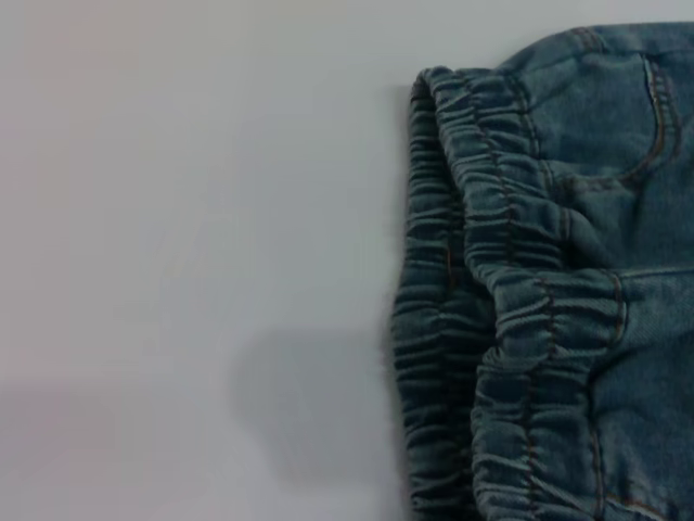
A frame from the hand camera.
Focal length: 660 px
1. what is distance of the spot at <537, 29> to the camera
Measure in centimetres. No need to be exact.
Somewhere near 34 cm.
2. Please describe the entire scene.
A denim garment with a gathered elastic waistband lies on a smooth, pale surface and extends beyond the right edge of the view. Visible stitching runs along the waistband and a curved pocket seam. The rest of the surface is empty apart from a soft shadow.
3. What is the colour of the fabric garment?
Dark blue
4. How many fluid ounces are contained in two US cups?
Two US cups contain 16 US fluid ounces.
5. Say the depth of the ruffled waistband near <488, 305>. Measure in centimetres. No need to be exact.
25 cm from the camera.
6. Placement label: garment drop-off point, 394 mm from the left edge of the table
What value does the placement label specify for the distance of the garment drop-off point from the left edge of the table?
The label specifies a distance of 394 mm.
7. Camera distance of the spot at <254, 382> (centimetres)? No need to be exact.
Its depth is about 24 cm.
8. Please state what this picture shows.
The picture shows a denim garment with a gathered elastic waistband lying on a plain, pale surface.
